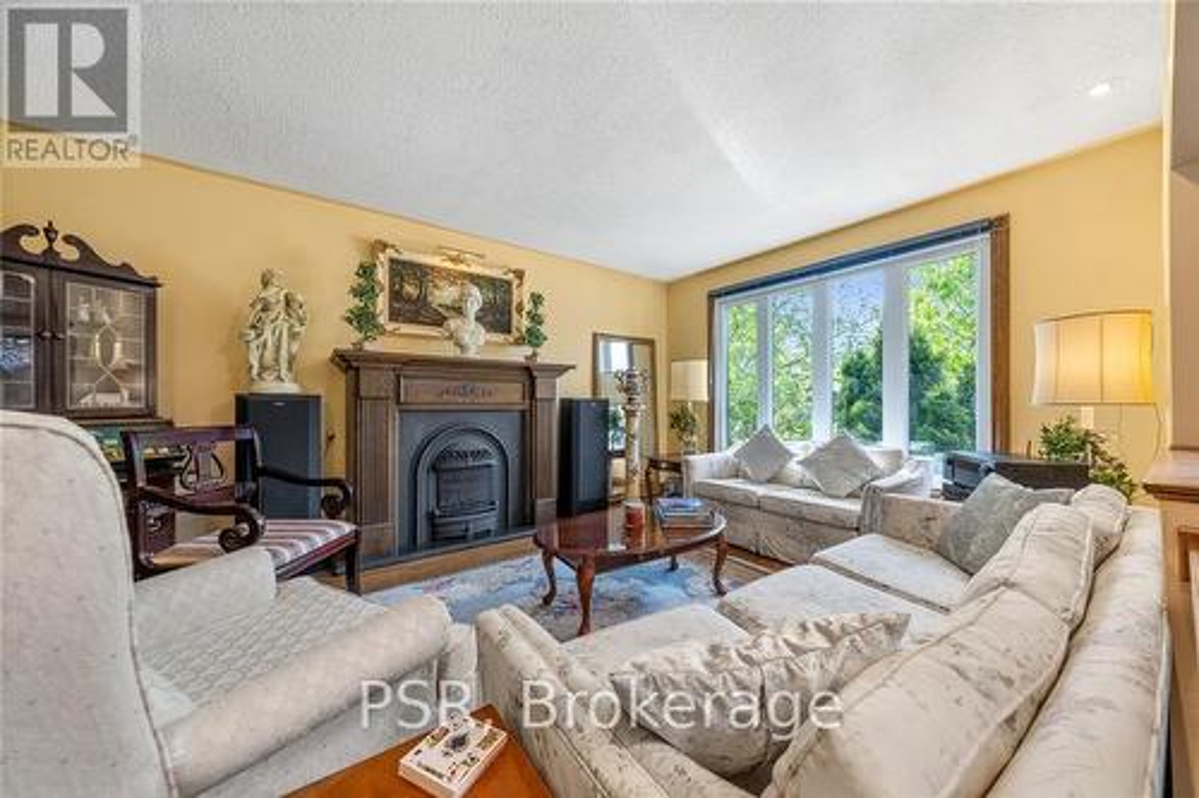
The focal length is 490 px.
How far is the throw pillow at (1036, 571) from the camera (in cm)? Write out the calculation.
Edge pixels: (967, 584), (1087, 604)
Physical size ≈ 25.1 cm
Apparent size = √((1087 − 967)² + (604 − 584)²) = 122 px
Distance from the camera = focal length × physical size / apparent size = 490 × 25.1 / 122 = 100.8 cm
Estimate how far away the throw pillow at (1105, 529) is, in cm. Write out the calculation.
Edge pixels: (1088, 485), (1115, 549)
Physical size ≈ 21.2 cm
Apparent size = √((1115 − 1088)² + (549 − 485)²) = 69 px
Distance from the camera = focal length × physical size / apparent size = 490 × 21.2 / 69 = 150.6 cm
